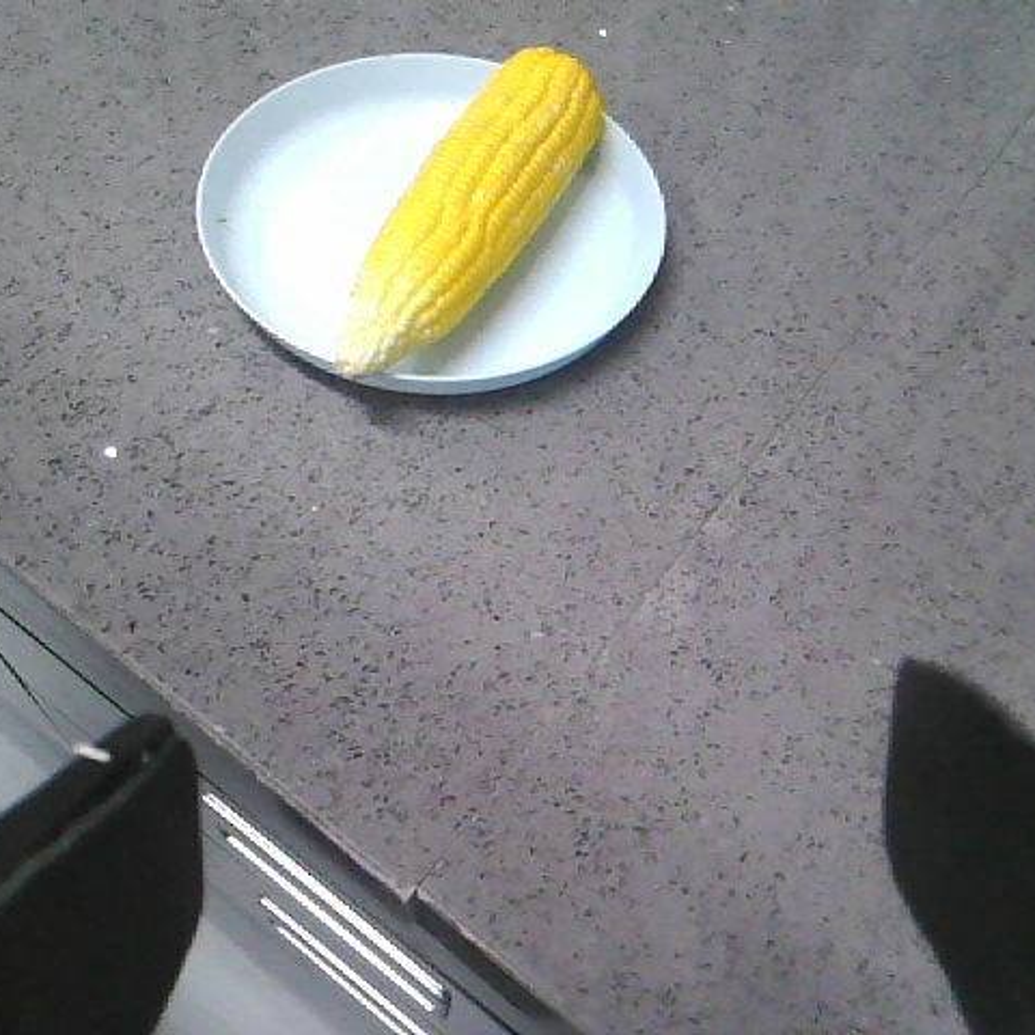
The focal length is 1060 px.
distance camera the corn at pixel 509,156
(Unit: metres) From where the picture was taken, the corn at pixel 509,156 is about 0.407m away.
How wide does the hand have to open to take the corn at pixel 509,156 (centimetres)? The estimated width of the corn at pixel 509,156 is 4.5cm.
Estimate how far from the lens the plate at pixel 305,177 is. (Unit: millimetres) Seen from the camera, the plate at pixel 305,177 lies at a depth of 451mm.
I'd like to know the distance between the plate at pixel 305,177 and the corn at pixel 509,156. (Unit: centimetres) A string stretched from the plate at pixel 305,177 to the corn at pixel 509,156 would measure 9.8cm.
